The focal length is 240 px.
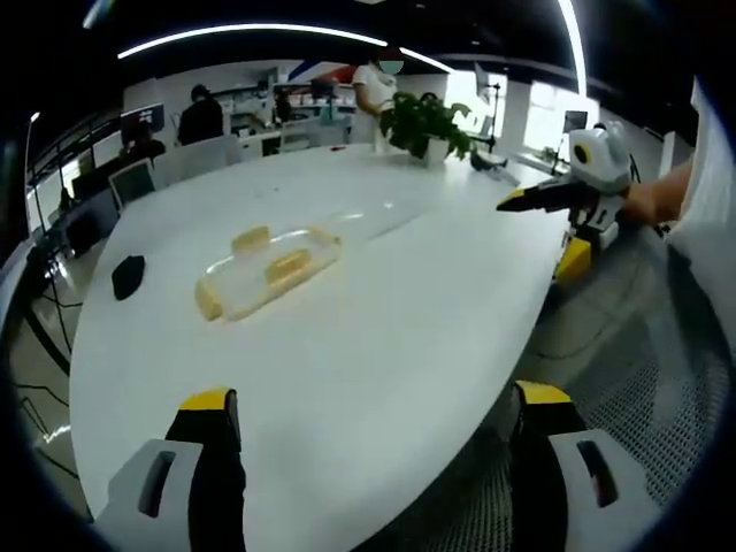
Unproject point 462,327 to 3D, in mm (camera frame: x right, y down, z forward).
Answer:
(89, 50, 231)

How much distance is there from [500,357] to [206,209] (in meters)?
0.612

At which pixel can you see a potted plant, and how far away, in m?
(426, 124), 0.697 m

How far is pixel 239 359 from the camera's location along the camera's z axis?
0.605 feet

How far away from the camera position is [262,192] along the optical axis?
1.735 feet

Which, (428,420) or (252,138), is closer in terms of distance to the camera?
(428,420)

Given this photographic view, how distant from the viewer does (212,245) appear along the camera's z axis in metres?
0.331

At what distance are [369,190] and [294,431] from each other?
518 mm

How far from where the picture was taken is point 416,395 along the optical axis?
0.568 ft

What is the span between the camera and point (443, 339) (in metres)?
0.218

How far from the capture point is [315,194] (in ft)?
1.671

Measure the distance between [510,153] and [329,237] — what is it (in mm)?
5139

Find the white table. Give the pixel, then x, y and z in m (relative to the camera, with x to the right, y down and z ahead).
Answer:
(380,345), at (0.005, 0.060, 0.211)

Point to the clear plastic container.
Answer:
(267, 274)

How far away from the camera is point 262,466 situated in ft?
0.381

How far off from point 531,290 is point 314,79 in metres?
4.752

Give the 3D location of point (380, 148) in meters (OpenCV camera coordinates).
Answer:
(0.028, -0.600, 1.035)

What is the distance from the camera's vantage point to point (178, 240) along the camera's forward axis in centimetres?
34.1

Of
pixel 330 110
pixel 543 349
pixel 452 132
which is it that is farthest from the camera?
pixel 330 110
